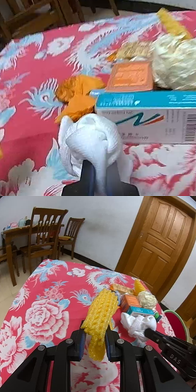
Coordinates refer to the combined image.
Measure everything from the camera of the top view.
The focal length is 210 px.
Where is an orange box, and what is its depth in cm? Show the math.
Pixel: (131, 76)
Opposite edges: (109, 77), (152, 75)
Size in pixels = √((152 - 109)² + (77 - 75)²) = 43 px
Real size ≈ 4.2 cm
Distance = focal length × real size / size in pixels = 210 × 4.2 / 43 = 20.5 cm
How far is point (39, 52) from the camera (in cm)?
39.9
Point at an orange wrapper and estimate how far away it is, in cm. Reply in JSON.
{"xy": [78, 91], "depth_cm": 24.6}
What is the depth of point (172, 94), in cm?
16.1
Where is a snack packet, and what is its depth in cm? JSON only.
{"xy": [133, 47], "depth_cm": 28.4}
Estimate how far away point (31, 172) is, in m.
0.206
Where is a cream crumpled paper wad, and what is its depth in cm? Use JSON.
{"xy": [185, 65], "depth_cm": 15.7}
